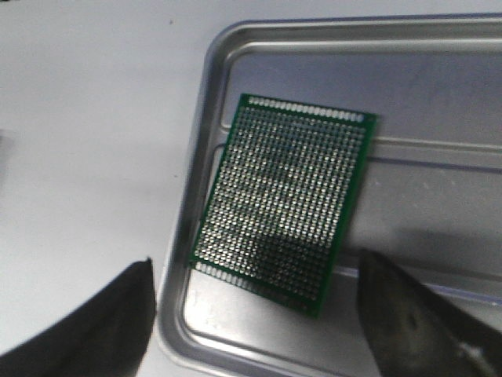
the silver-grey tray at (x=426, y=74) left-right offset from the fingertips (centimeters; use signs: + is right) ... 6.6
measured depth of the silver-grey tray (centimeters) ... 15.3
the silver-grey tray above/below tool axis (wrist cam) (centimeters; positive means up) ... 5.6
